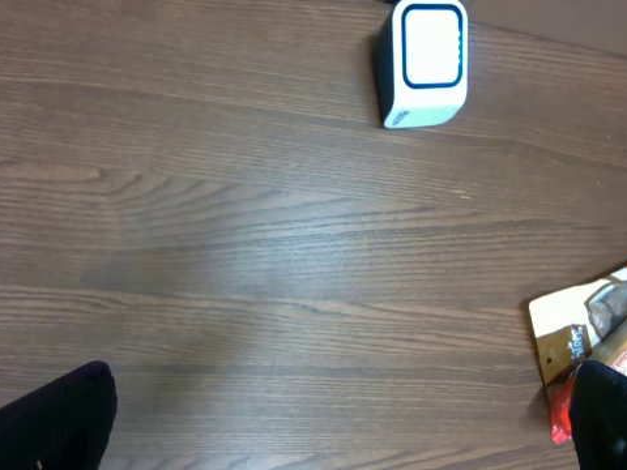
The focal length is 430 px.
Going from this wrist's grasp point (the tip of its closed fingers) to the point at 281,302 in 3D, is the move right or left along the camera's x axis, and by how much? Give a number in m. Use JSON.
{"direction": "left", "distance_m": 0.038}

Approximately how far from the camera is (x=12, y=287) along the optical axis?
0.418 m

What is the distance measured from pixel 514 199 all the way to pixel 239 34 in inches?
15.40

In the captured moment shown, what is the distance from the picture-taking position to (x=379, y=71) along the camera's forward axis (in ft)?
1.637

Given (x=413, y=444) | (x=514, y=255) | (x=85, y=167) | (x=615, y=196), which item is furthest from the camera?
(x=615, y=196)

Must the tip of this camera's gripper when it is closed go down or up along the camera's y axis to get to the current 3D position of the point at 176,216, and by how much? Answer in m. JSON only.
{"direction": "up", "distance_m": 0.054}

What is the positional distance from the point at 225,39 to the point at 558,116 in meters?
0.445

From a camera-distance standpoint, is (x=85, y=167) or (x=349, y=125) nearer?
(x=85, y=167)

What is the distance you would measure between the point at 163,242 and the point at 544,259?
0.462 metres

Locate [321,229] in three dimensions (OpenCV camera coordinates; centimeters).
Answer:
(1.0, -0.7, 48.2)

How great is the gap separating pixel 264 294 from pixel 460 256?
24.1 centimetres

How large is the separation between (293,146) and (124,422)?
334 millimetres

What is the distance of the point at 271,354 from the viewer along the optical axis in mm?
457

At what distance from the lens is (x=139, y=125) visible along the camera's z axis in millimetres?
456

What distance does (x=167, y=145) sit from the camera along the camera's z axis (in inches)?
18.11

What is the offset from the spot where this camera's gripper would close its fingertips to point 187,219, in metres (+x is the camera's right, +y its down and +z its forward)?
(-0.136, -0.050, 0.360)

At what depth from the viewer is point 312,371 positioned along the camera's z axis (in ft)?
1.519

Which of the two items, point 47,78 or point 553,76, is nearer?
point 47,78

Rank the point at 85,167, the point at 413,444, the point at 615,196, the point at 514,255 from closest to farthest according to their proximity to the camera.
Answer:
the point at 85,167, the point at 413,444, the point at 514,255, the point at 615,196

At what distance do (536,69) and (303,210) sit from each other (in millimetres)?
381

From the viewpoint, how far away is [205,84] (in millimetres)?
475

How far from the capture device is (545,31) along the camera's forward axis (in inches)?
22.48

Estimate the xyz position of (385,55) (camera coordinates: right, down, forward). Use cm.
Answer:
(8.1, -20.0, 47.0)

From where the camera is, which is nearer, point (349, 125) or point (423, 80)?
point (423, 80)

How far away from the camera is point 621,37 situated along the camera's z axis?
596mm

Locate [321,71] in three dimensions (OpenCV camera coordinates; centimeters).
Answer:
(1.0, -19.4, 50.3)

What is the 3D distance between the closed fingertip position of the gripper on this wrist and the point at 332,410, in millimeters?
401
